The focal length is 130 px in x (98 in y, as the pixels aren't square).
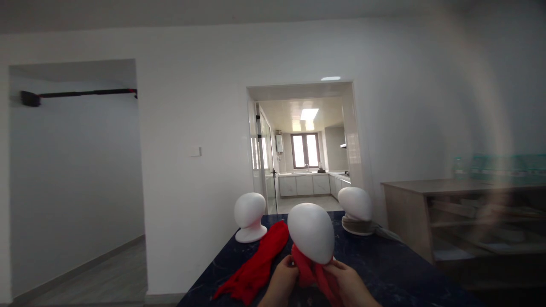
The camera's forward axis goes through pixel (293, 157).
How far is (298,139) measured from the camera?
4.556 meters

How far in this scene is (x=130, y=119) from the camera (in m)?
1.098

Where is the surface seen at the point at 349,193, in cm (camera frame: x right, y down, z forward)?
(30.3, 25.6, 72.1)

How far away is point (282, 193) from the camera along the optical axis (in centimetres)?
405.9

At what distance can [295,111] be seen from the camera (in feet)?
10.184

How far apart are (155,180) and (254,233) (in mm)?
984

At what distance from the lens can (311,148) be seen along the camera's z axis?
4.607 metres

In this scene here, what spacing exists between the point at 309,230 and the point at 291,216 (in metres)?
0.089

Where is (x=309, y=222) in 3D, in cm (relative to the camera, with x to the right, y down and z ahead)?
(5.6, 29.5, 45.7)

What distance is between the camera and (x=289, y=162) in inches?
176.46

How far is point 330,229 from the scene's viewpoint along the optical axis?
452 mm

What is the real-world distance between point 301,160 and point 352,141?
3618 mm

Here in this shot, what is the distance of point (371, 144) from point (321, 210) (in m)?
0.819

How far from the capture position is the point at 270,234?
2.307 feet

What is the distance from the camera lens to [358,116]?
102.1cm

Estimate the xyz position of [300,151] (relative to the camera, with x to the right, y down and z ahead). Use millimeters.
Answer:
(233, -263, 4647)
